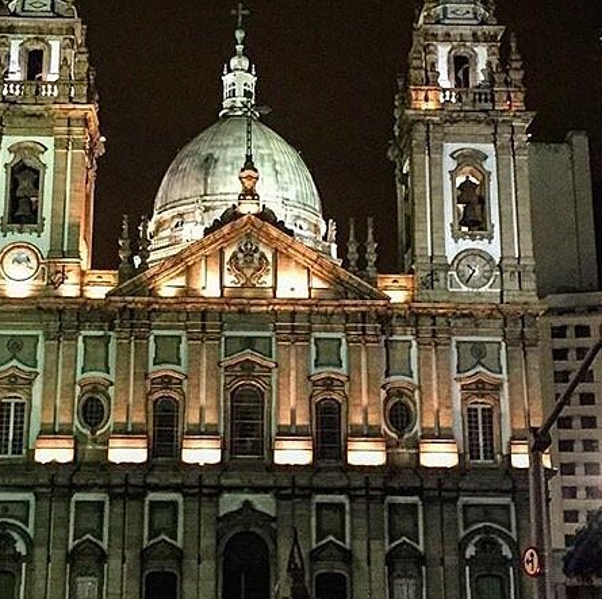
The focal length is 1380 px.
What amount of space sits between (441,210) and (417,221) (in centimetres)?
107

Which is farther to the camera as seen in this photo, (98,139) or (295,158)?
(295,158)

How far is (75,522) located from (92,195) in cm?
1374

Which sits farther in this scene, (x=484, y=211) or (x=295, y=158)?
(x=295, y=158)

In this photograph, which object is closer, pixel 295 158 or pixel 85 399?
pixel 85 399

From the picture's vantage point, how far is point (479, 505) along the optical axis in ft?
154

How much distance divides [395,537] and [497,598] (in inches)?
152

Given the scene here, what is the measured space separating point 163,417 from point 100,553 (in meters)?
5.02

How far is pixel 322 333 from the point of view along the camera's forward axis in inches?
1891

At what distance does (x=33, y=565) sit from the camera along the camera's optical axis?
148ft

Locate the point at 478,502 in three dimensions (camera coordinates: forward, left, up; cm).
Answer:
(4681, -594, -681)

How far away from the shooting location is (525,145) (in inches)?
2017

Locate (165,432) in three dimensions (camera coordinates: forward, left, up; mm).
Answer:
(46907, 4602, -4507)

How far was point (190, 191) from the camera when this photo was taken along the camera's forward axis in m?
61.9

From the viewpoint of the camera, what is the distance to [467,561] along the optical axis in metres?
46.3

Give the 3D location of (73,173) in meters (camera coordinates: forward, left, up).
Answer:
(49.56, 8.22, 4.55)

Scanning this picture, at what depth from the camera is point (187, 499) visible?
4571 centimetres

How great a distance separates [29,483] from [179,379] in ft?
20.0

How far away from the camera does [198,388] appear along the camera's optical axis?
46909 mm

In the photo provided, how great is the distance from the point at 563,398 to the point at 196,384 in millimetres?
29232

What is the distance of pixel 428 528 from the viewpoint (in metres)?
46.3
